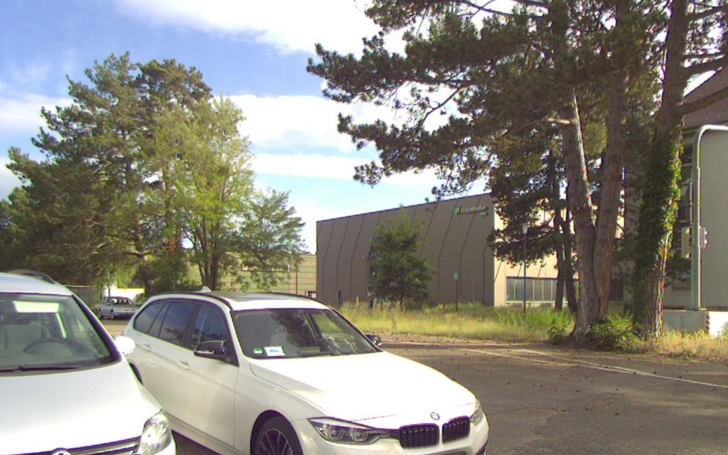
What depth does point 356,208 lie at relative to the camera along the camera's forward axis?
7260 centimetres

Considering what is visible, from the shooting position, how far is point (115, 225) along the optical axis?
4389 centimetres

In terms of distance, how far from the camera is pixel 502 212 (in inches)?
1999

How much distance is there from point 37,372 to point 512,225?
43.5 meters

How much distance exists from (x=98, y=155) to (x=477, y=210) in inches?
1237

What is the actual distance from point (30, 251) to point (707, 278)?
45.7m

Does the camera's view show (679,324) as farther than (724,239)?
No

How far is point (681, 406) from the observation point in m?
8.75

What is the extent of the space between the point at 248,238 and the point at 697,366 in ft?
111

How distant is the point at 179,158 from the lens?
137 feet

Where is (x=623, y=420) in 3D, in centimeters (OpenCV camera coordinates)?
(298, 214, 766)

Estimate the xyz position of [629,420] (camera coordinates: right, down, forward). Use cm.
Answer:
(303, 214, 765)

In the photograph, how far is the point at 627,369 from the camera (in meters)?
12.1

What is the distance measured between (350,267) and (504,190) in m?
31.0

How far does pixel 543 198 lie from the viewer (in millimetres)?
41308

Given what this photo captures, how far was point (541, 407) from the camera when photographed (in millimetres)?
8355

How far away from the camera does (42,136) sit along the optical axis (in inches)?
1815

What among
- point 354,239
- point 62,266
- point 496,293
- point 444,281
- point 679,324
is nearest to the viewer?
point 679,324

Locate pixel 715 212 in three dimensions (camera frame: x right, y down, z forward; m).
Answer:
(21.85, -0.81, 43.05)

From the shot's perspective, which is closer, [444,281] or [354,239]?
[444,281]

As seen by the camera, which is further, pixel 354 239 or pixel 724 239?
pixel 354 239

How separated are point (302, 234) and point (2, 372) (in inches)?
1570

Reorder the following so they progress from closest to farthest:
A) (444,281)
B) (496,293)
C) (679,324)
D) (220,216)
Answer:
(679,324)
(220,216)
(496,293)
(444,281)
